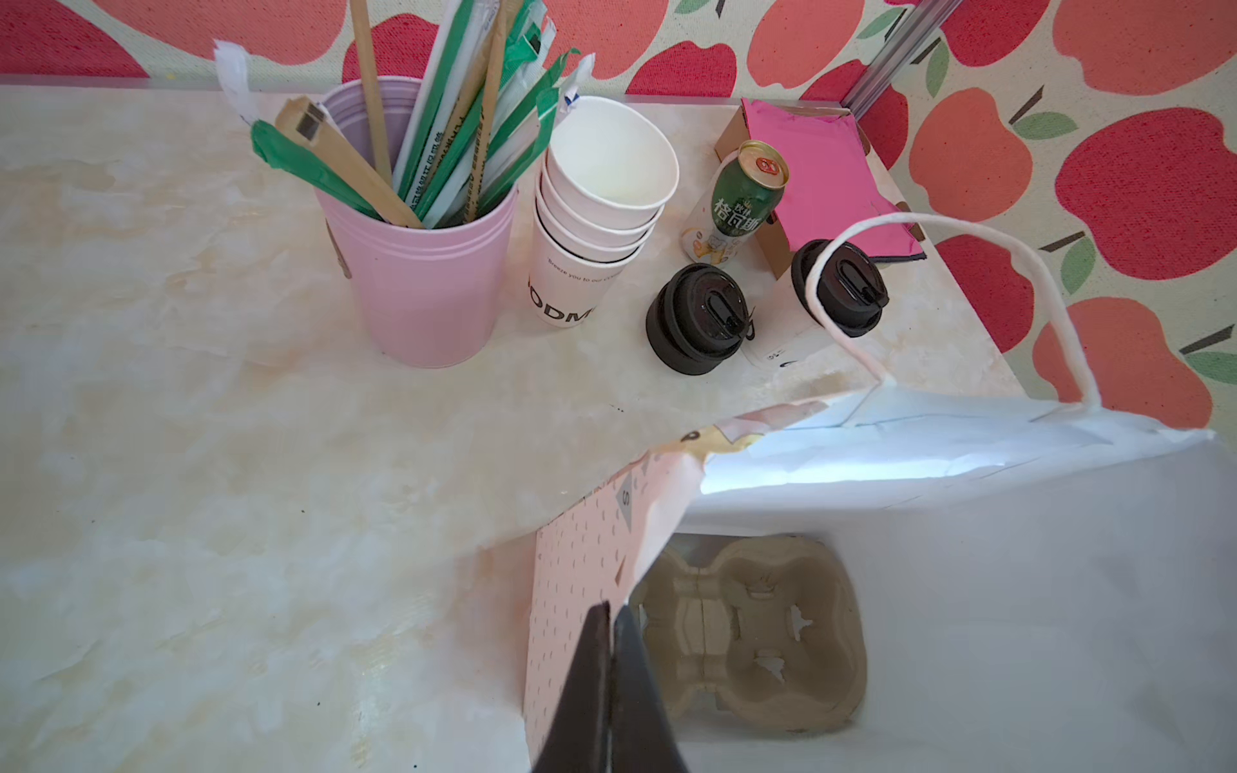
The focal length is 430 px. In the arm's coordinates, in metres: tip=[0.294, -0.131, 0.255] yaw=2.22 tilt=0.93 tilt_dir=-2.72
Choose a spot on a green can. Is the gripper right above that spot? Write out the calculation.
Green can: pixel (736, 200)
Spot straight below the gripper: (505, 606)
Error right in the picture ≈ 0.175 m
Error up in the picture ≈ 0.317 m
Picture right, in the arm's axes = (cos(yaw), sin(yaw)) = (cos(2.22), sin(2.22)) = (-0.605, 0.797)
Picture up, in the arm's axes = (-sin(yaw), cos(yaw)) = (-0.797, -0.605)
Move = error right × picture right + error up × picture up = 0.175 × (-0.605, 0.797) + 0.317 × (-0.797, -0.605) = (-0.359, -0.052) m
New position = tip + move = (0.294, -0.131) + (-0.359, -0.052) = (-0.065, -0.183) m
Distance to move = √((-0.359)² + (-0.052)²) = 0.363 m
Lined up (within 0.02 m)? 0.363 ≥ 0.02, so no
